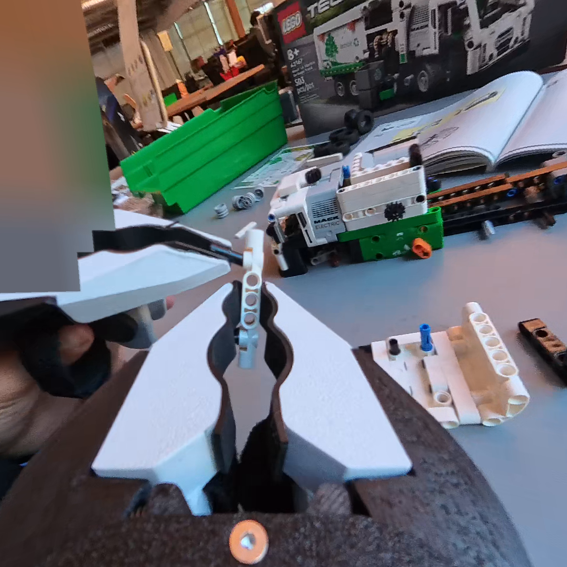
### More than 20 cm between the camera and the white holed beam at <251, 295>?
No.

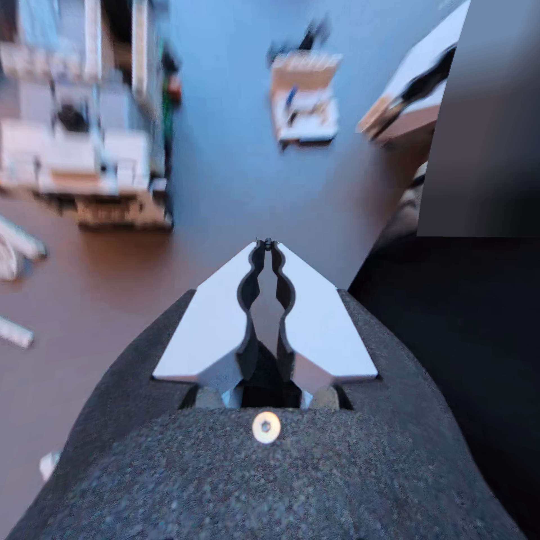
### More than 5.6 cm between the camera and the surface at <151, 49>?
Yes.

